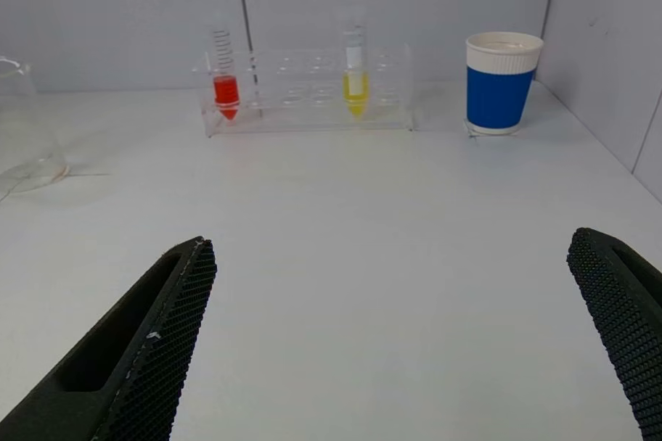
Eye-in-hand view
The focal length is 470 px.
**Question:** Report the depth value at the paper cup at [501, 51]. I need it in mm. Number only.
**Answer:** 456

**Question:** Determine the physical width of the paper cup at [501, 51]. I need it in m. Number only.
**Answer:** 0.064

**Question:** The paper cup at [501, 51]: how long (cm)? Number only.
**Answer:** 11.0

